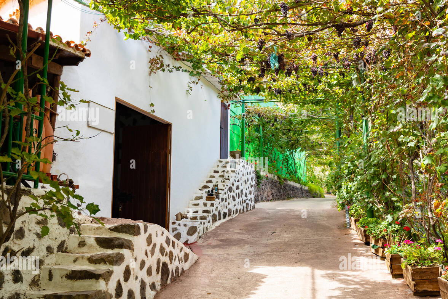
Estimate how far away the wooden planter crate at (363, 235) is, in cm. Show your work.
Endpoints: (356, 225), (369, 243)
Actual size ≈ 40.0 cm
Size in the image = √((369 − 356)² + (243 − 225)²) = 22 px
Focal length ≈ 360 px
Depth = focal length × actual size ÷ size in the image = 360 × 40.0 ÷ 22 = 654.5 cm
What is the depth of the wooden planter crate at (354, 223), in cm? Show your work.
Endpoints: (354, 217), (354, 230)
Actual size ≈ 26.3 cm
Size in the image = 230 − 217 = 13 px
Depth = focal length × actual size ÷ size in the image = 360 × 26.3 ÷ 13 = 728.3 cm
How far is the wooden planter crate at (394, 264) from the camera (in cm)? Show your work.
Endpoints: (392, 253), (395, 278)
Actual size ≈ 31.1 cm
Size in the image = √((395 − 392)² + (278 − 253)²) = 25 px
Depth = focal length × actual size ÷ size in the image = 360 × 31.1 ÷ 25 = 447.8 cm
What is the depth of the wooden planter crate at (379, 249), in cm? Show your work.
Endpoints: (381, 237), (381, 259)
Actual size ≈ 33.1 cm
Size in the image = 259 − 237 = 22 px
Depth = focal length × actual size ÷ size in the image = 360 × 33.1 ÷ 22 = 541.6 cm
